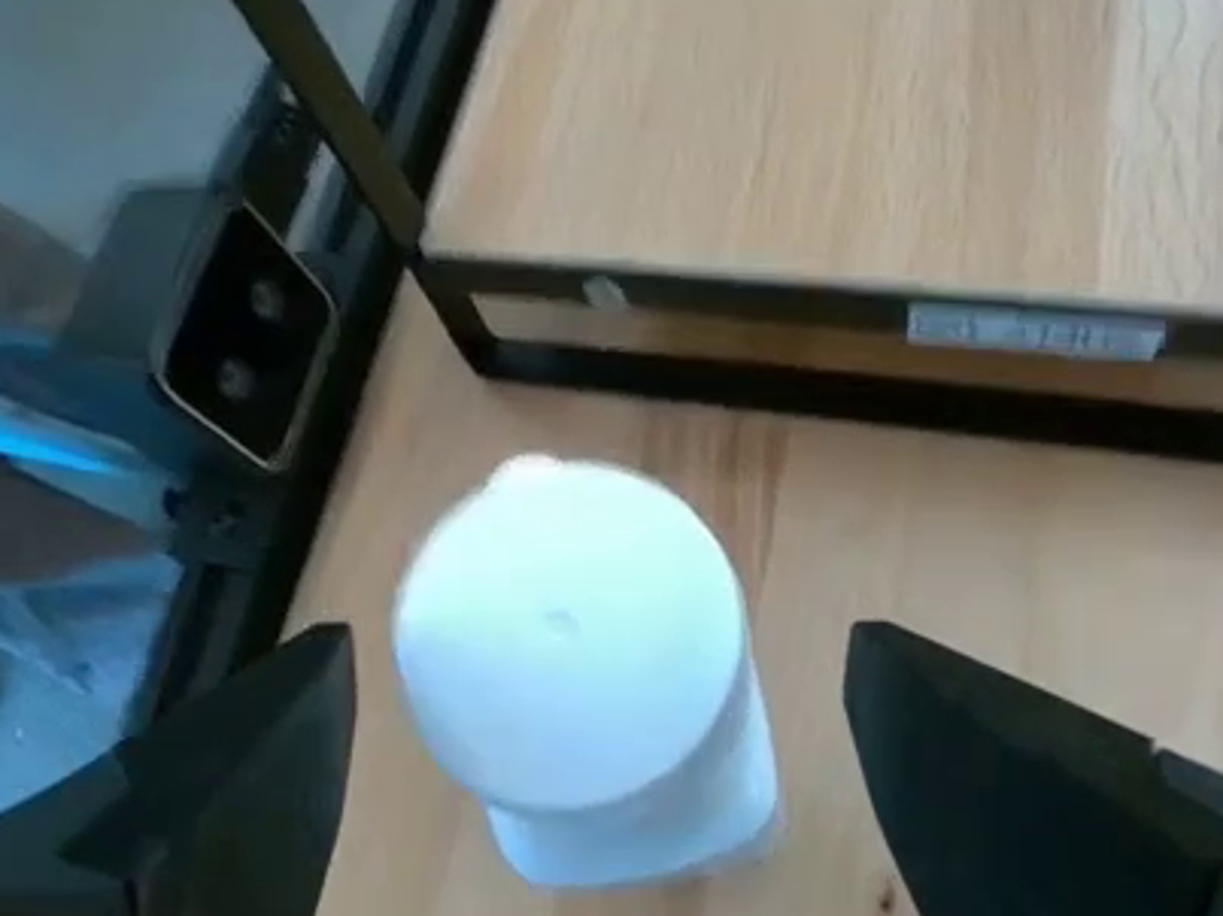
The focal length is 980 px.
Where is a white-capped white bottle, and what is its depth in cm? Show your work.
Location: (581, 668)
Edge pixels: (407, 705), (746, 635)
Apparent size = √((746 − 407)² + (705 − 635)²) = 346 px
Physical size ≈ 3.6 cm
Distance = focal length × physical size / apparent size = 980 × 3.6 / 346 = 10.2 cm
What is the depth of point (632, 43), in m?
0.185
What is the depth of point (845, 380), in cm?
19.4
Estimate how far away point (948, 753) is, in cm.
9.0
